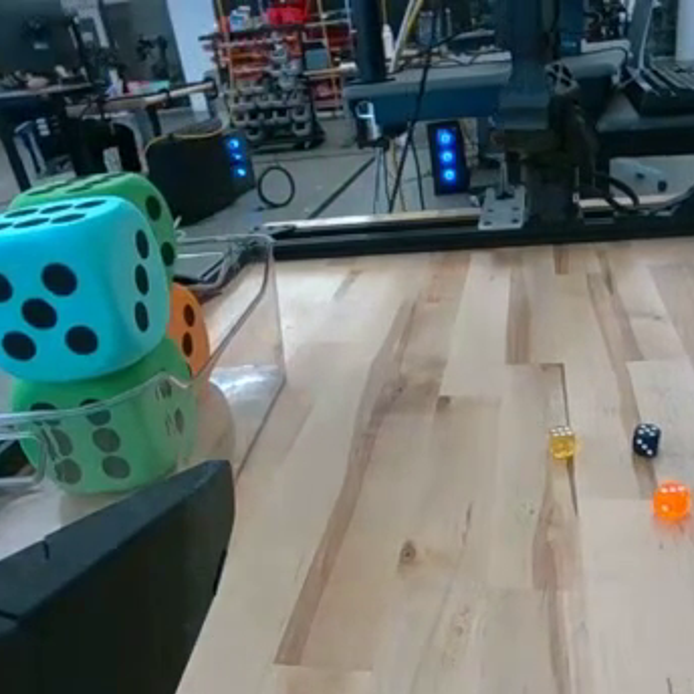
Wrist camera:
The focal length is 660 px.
Operator: If the hand keeps moving straight where it points, how far until the fingertips are level with the die at pixel (x=59, y=285)?
[A] 20.8 cm [B] 14.5 cm [C] 10.1 cm [D] 7.0 cm
Robot: A
Operator: Could you work out how far sideways the hand needs to shift to line up with the die at pixel (x=59, y=285)?
[A] right by 18.0 cm [B] left by 18.0 cm
Robot: B
